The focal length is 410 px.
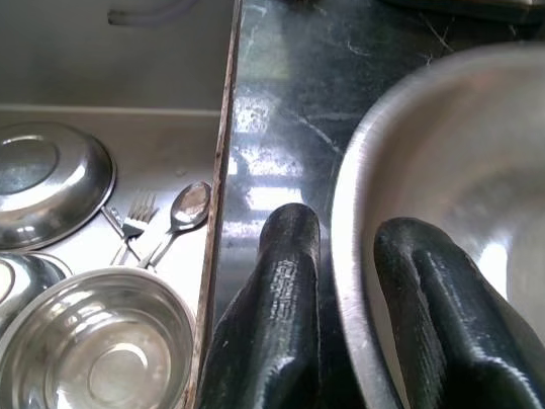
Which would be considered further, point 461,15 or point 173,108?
point 173,108

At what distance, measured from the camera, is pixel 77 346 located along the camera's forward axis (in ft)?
1.131

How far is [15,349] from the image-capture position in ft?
1.021

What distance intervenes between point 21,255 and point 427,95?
0.384m

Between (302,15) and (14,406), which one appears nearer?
(302,15)

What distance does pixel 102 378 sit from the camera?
13.43 inches

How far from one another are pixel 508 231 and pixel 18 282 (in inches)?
14.80

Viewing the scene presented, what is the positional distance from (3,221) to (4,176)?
5.4 centimetres

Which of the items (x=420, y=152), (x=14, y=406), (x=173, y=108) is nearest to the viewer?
(x=420, y=152)

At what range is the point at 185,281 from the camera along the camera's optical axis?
38.3cm

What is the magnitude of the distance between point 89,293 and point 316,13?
276 mm

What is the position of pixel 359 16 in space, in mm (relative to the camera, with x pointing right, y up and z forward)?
(52, 110, 239)

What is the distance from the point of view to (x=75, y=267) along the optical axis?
1.315 ft

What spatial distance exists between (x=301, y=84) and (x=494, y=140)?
0.088 metres

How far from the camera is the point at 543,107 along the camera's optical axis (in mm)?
147

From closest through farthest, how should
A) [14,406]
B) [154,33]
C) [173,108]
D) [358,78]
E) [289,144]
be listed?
[289,144], [358,78], [14,406], [154,33], [173,108]

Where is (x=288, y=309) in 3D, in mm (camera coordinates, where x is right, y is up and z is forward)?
(3, -16, 62)

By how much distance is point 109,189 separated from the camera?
0.457m

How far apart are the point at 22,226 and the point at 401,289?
17.14 inches

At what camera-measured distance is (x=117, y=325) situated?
355mm

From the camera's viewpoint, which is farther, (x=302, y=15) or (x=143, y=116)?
(x=143, y=116)

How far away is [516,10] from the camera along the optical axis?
9.30 inches

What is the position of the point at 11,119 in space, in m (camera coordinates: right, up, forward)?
(-0.326, 0.105, 0.520)
